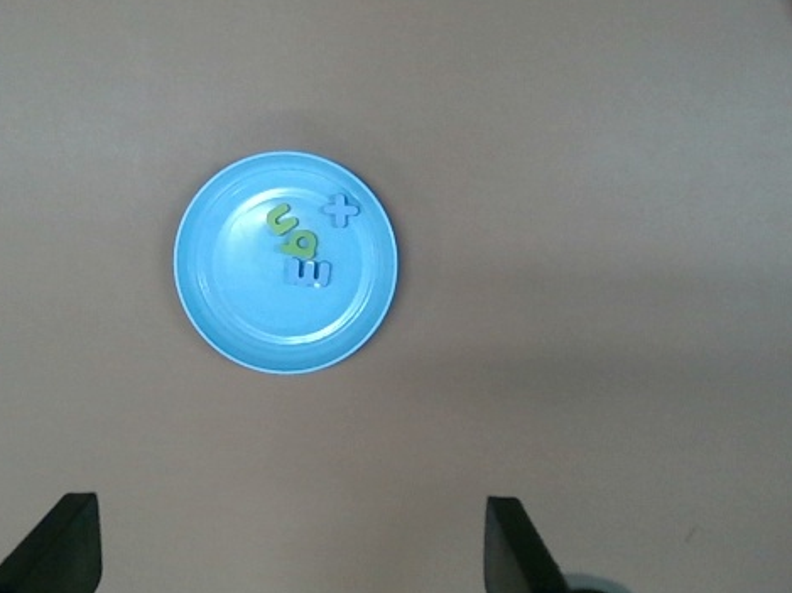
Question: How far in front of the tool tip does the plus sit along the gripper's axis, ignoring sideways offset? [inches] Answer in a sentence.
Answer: The approach-axis offset between the TCP and the plus is 17.3 inches.

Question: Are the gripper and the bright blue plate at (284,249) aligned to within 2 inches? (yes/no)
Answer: no

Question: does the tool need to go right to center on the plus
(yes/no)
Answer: yes

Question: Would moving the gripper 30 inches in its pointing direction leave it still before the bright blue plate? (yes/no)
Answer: no

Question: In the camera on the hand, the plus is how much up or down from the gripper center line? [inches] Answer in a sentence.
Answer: In the eye-in-hand camera, the up/down gap between the gripper's aim and the plus is 3.6 inches up.

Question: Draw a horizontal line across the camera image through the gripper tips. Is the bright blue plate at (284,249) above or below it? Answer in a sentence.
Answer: The bright blue plate at (284,249) appears above the gripper tips in the camera image.

